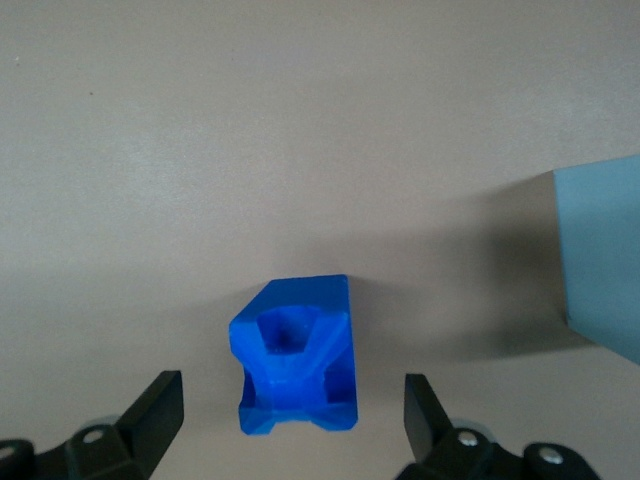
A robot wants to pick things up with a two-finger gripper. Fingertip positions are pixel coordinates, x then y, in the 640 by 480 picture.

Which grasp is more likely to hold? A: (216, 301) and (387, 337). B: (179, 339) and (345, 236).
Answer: A

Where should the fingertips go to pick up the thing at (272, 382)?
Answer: [[223, 356], [379, 342]]

